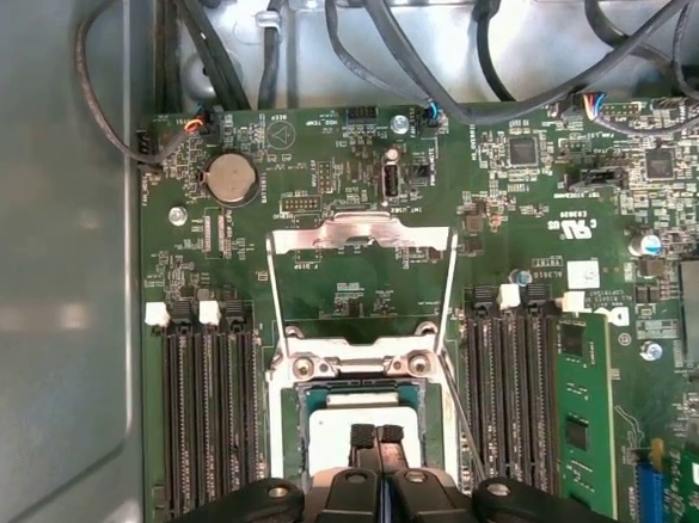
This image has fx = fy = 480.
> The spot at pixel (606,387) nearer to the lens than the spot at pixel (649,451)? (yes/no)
Yes.
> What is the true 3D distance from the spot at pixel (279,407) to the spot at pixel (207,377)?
Taking depth into account, the spot at pixel (279,407) and the spot at pixel (207,377) are 32mm apart.
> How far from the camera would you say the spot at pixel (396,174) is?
The spot at pixel (396,174) appears at a camera distance of 187mm.
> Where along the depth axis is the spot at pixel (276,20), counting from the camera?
The estimated depth of the spot at pixel (276,20) from the camera is 215mm.
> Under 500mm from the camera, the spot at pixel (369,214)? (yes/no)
Yes.
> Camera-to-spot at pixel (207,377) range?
From the lens, the spot at pixel (207,377) is about 193mm away.
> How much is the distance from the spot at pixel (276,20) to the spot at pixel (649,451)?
Taking depth into account, the spot at pixel (276,20) and the spot at pixel (649,451) are 245mm apart.
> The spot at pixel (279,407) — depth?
From the lens, the spot at pixel (279,407) is about 192mm away.
